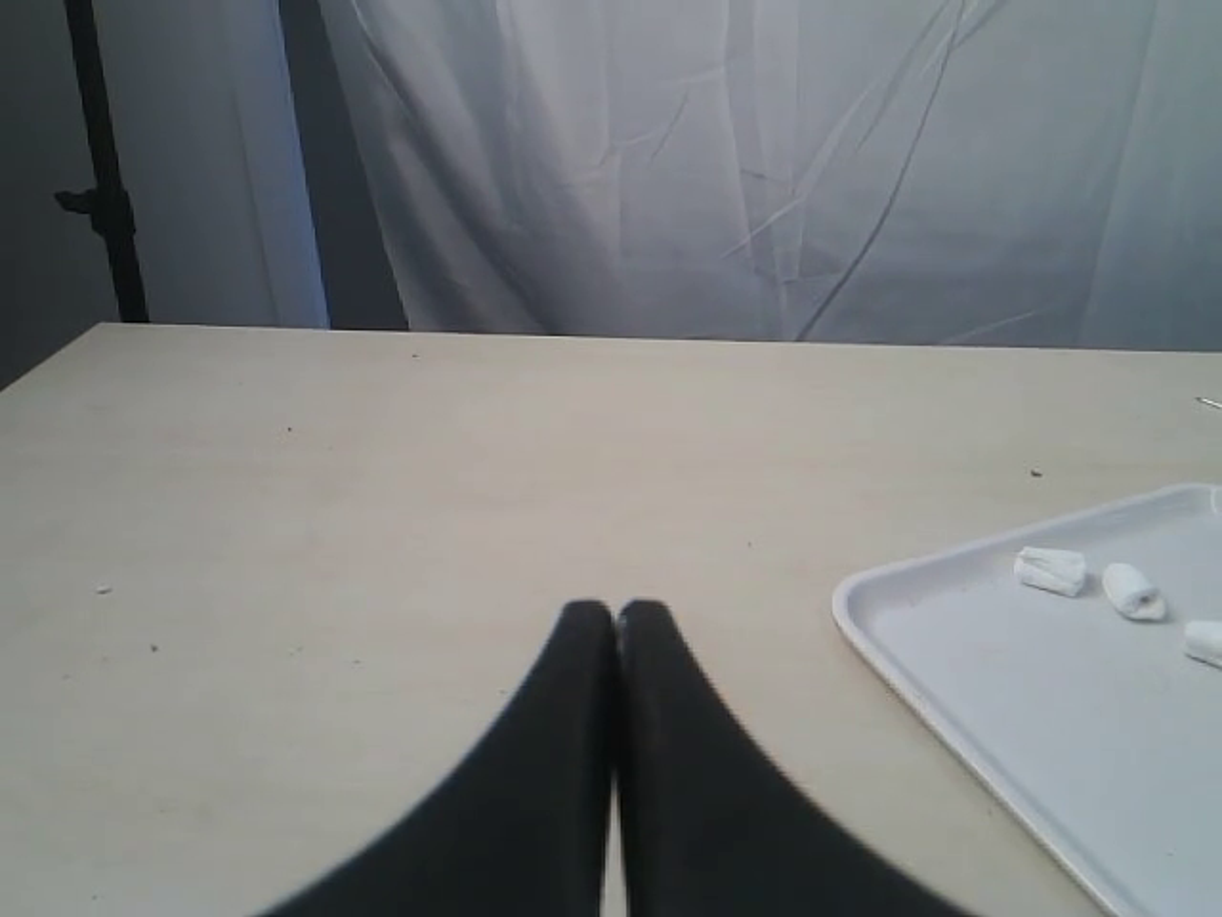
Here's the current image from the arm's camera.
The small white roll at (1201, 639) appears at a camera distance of 38.8 cm.
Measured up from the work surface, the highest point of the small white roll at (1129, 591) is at 1.7 cm.
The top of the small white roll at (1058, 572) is 1.5 cm above the work surface.
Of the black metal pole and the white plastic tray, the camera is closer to the white plastic tray.
